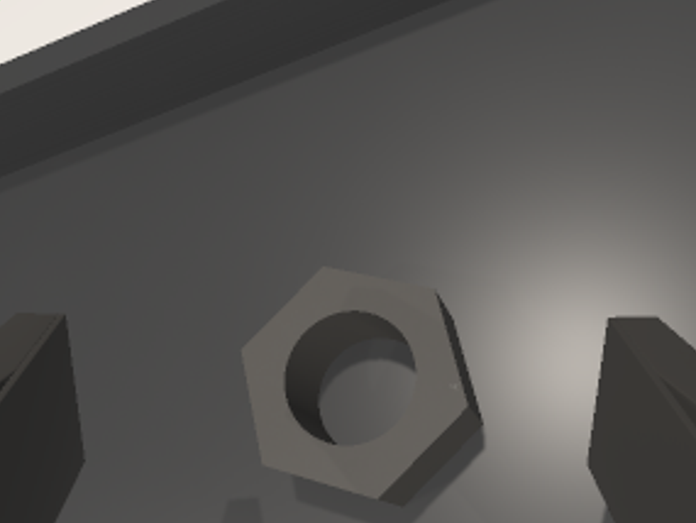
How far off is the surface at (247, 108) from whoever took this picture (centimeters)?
approx. 20.1 cm

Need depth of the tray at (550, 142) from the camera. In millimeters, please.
approx. 176 mm

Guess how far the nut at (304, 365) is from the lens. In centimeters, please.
approx. 16.1 cm

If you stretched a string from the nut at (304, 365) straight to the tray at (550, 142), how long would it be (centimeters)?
approx. 6.9 cm

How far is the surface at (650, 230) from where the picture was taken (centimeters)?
approx. 16.3 cm

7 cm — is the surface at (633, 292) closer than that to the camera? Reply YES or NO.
NO

